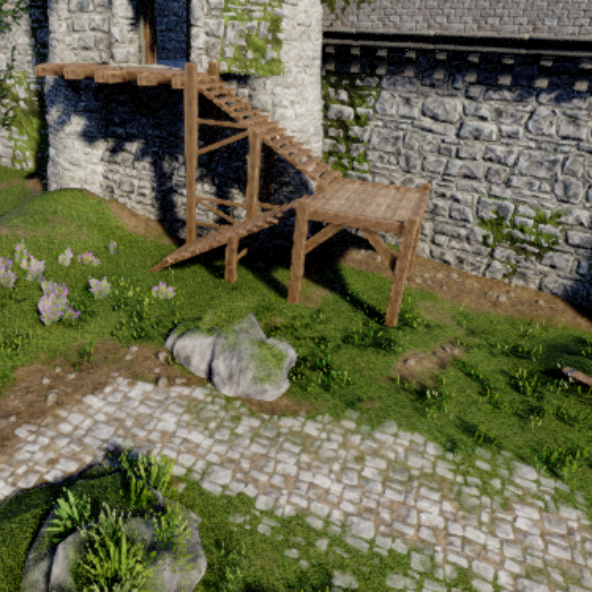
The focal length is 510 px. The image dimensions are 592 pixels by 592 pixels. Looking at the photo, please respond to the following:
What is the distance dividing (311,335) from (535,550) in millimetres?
7296

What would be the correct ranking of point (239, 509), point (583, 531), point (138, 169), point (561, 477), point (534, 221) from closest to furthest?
point (239, 509), point (583, 531), point (561, 477), point (534, 221), point (138, 169)

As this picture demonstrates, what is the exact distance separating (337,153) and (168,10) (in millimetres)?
11216

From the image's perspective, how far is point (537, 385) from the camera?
13.6 meters

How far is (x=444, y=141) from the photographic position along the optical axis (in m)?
17.8

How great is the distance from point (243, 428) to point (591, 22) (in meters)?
13.9

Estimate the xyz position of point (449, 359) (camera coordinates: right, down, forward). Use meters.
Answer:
(4.05, 1.72, 14.36)

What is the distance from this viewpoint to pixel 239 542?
8.57 m

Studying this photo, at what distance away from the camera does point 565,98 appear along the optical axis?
1570 centimetres

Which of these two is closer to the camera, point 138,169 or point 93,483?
point 93,483

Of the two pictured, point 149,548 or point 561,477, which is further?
point 561,477

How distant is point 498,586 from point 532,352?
7.73 meters

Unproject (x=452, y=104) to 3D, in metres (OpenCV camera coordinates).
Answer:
(4.99, -6.26, 17.29)

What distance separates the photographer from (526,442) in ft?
38.6

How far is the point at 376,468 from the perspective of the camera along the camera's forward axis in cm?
1053

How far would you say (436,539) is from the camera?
9.21 m

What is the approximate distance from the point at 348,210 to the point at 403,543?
8.79 m

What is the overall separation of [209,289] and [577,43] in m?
12.5

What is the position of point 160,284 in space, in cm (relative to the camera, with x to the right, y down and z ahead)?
(-441, -35, 1576)

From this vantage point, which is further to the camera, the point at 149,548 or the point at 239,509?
the point at 239,509

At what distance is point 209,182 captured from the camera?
1889 centimetres

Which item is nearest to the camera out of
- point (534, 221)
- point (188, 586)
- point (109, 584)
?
point (109, 584)

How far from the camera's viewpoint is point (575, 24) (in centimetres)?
1458
